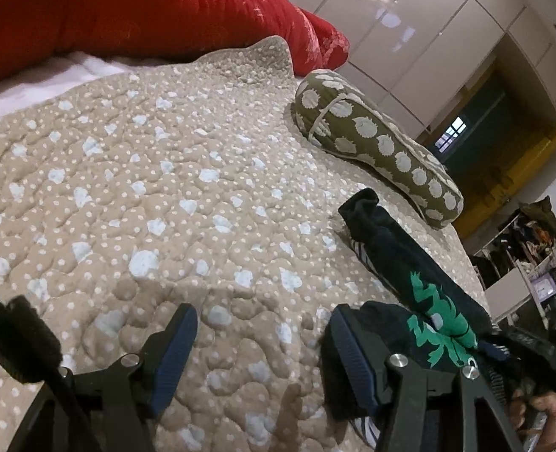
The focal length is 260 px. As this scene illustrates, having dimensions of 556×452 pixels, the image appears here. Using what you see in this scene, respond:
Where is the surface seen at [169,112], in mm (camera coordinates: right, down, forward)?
(-99, -107, 213)

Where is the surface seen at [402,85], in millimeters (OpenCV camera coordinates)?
(996, -1118, 1687)

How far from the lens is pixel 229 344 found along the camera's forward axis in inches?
4.58

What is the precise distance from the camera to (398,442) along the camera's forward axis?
0.041 meters

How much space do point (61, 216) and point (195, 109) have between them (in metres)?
0.188

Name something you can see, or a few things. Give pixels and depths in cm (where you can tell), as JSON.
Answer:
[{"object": "dark pants", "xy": [406, 268], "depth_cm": 21.4}, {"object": "olive pillow", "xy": [377, 141], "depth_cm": 37.4}, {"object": "red blanket", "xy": [131, 1]}, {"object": "bed", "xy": [131, 175], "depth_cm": 15.0}]

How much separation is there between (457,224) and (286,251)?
9.357 feet

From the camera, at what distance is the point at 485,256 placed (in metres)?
1.759

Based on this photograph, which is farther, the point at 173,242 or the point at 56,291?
the point at 173,242

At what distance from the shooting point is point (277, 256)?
0.582 ft

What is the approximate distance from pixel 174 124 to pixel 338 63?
1.261 meters

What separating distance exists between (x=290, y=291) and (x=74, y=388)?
0.133m

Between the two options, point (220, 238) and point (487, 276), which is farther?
point (487, 276)

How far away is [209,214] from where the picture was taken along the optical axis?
16.8cm

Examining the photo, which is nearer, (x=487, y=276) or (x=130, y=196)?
(x=130, y=196)

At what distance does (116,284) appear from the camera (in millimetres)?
102

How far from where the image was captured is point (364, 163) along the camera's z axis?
0.464m

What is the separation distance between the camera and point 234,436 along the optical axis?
8.5 centimetres
